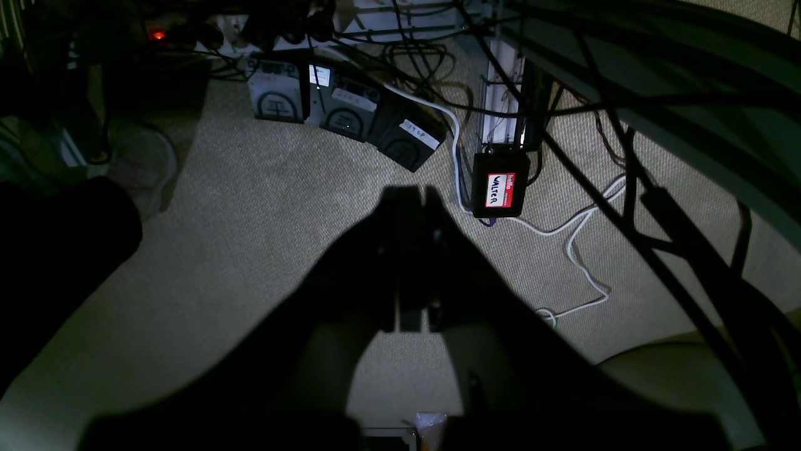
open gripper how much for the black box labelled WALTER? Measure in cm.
10.3
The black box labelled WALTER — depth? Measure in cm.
67.3
